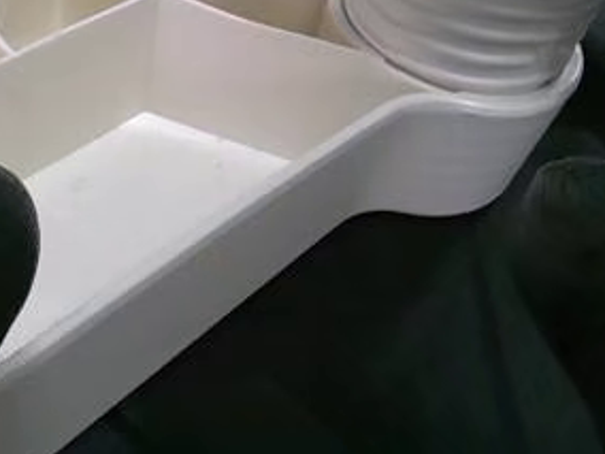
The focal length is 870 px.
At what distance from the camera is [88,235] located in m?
0.139

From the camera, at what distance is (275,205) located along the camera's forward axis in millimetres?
123

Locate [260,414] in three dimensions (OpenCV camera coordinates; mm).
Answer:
(-7, 29, 137)

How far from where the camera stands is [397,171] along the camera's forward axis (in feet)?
0.501

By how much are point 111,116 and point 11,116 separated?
0.024 m

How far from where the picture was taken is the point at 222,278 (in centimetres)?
12.3

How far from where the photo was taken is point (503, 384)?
153 mm

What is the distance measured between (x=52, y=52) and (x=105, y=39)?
0.43 inches

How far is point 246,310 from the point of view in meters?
0.153

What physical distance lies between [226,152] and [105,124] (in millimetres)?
23

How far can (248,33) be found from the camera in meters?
0.144

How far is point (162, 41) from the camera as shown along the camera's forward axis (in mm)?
150

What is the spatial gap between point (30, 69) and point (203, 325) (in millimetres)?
48

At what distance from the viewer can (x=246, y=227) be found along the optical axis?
118 mm

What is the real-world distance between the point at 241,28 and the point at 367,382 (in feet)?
0.204

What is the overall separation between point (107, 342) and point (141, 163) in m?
0.056

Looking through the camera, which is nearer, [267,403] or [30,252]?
[30,252]

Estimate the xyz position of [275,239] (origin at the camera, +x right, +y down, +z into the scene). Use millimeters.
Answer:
(-4, 2, 133)

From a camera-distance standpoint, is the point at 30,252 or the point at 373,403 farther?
the point at 373,403

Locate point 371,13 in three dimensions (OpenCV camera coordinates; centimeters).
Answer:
(1.1, -3.5, 14.2)
